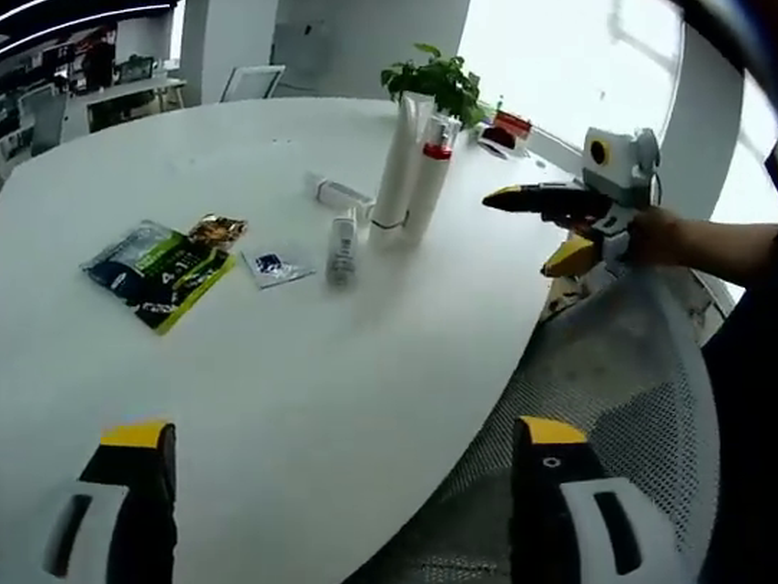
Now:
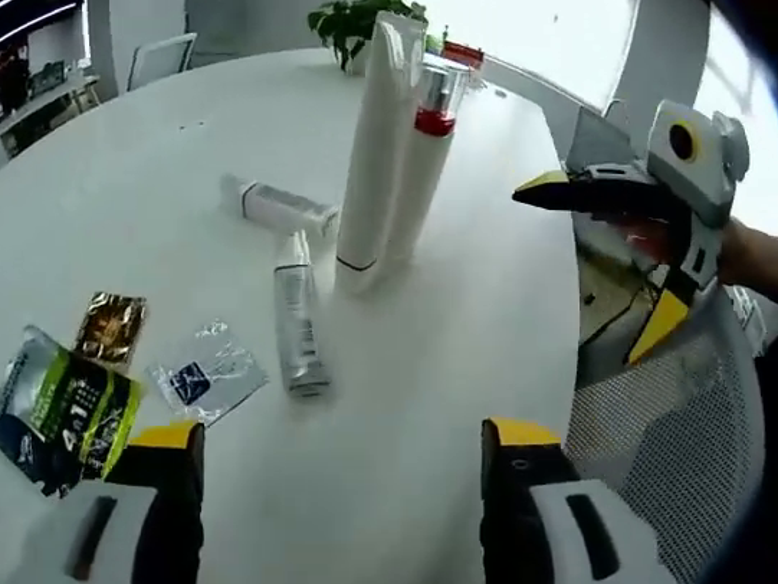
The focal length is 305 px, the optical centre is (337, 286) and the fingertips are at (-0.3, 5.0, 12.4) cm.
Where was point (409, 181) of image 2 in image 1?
[419, 184]
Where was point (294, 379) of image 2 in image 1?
[333, 267]
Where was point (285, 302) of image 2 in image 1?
[335, 236]
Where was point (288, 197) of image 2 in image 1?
[348, 190]
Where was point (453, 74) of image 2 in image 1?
[451, 126]
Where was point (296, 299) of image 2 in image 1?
[342, 233]
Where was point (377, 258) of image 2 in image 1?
[397, 224]
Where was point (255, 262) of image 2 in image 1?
[320, 222]
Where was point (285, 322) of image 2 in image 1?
[333, 245]
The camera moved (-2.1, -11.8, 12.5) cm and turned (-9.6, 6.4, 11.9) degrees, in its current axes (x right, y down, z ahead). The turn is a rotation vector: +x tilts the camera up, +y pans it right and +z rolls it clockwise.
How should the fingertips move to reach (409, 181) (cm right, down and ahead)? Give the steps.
Match in image 1: (419, 184)
Lens distortion: too large to triangulate
Depth by eye ≈ 19.6 cm
Right of the camera ≈ 4.9 cm
Down from the camera ≈ -7.2 cm
Offset = (right, down, depth) - fingertips = (4.9, -7.2, 19.6) - (-0.3, 5.0, 12.4) = (5.2, -12.2, 7.2) cm
Between the fingers? no
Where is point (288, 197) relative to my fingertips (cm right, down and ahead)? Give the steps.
Match in image 1: (348, 190)
Lens distortion: small
Corrected for the turn = (348, 190) rotated by (9.6, -6.4, -11.9) degrees = (286, 133)
Shift in y = 133 - 197 = -64 px
Pixels from centre = 133 - 286 = -153 px
Depth = (focal length × move down - pixels from centre × move ahead) / shift = (305 × (-11.8) - (-153) × 12.5) / (-64) = (-3599 - (-1912.5)) / (-64) = -1686.5 / (-64) = 26.4 cm
Right of the camera ≈ -4.4 cm
Down from the camera ≈ -8.0 cm
Offset = (right, down, depth) - fingertips = (-4.4, -8.0, 26.4) - (-0.3, 5.0, 12.4) = (-4.1, -13.0, 14.0) cm
Between the fingers? no
